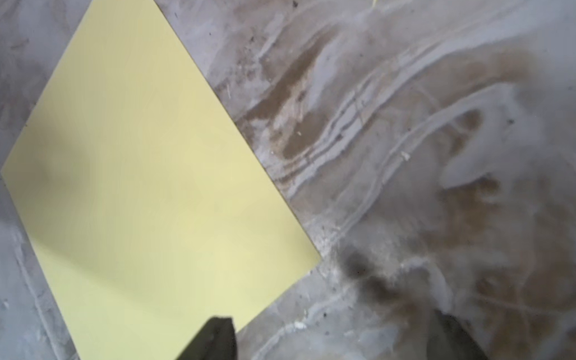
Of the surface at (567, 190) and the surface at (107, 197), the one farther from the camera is the surface at (107, 197).
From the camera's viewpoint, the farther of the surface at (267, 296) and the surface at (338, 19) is the surface at (267, 296).
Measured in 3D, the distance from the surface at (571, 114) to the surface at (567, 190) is 0.017 m.
